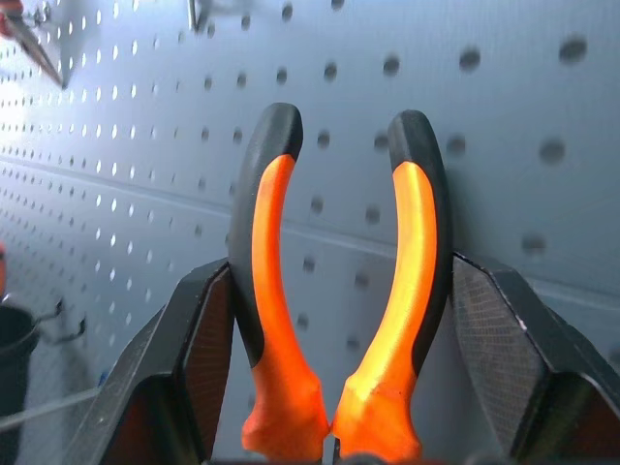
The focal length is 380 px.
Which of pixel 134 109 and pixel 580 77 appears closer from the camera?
pixel 580 77

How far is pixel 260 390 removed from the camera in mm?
82

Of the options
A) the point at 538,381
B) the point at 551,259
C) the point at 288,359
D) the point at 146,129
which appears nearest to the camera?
the point at 538,381

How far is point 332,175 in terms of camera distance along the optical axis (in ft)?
0.476

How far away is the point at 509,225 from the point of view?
11.2 cm

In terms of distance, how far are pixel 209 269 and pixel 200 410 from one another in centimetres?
2.8

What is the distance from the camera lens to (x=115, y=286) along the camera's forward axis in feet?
0.810

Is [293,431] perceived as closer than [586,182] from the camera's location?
Yes

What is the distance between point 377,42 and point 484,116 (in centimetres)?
4.6

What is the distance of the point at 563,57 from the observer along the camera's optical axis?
0.330 feet

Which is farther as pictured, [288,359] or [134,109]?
[134,109]

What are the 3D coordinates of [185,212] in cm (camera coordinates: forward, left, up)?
(19.9, 6.2, 1.0)

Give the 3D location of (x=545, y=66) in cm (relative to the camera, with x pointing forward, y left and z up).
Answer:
(10.3, -6.6, 4.5)

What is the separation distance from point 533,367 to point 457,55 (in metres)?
0.095

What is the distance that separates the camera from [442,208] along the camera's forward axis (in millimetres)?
90

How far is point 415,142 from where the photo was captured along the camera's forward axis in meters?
0.094

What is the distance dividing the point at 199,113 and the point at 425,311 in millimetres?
156

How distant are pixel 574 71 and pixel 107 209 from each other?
257 mm

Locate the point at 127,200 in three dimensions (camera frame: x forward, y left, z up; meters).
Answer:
(0.236, 0.111, 0.020)

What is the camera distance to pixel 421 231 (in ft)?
0.287

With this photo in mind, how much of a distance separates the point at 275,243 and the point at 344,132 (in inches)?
2.78

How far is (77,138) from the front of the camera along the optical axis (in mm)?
283

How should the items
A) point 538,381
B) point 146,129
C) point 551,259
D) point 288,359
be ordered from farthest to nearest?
point 146,129 → point 551,259 → point 288,359 → point 538,381
